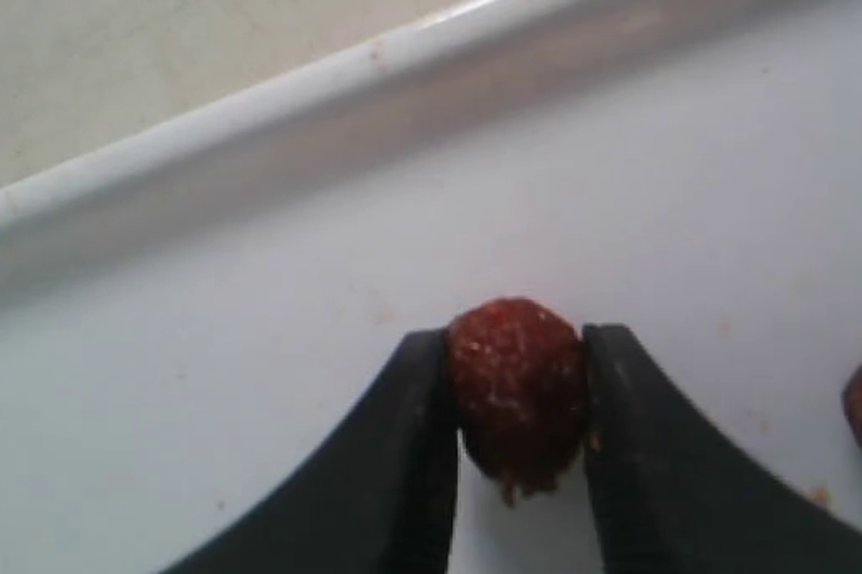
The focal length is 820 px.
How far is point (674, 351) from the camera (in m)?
0.130
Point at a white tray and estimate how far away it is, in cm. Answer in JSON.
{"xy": [743, 133], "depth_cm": 12.8}
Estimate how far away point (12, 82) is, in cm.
15.1
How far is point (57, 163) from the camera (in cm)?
15.0
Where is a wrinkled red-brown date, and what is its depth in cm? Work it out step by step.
Location: (516, 365)
Edges: (502, 300), (544, 490)
Size in pixels = √((544 - 502)² + (490 - 300)²) = 195 px
Actual size ≈ 2.5 cm
Distance from the camera = focal length × actual size / size in pixels = 820 × 2.5 / 195 = 10.5 cm
